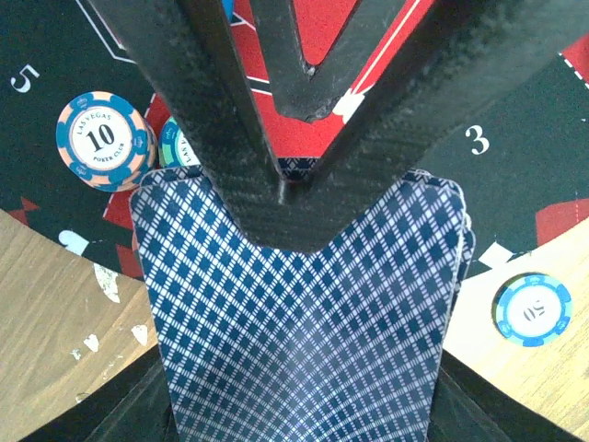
Find the distance between the blue disc at 535,304 and the camera.
1. 18.6 cm 2. 5.8 cm 3. 10.4 cm
1.
Ignore everything else; how wide is the blue disc at 535,304?
1. 2.3 cm 2. 4.0 cm 3. 11.6 cm 4. 6.8 cm
2.
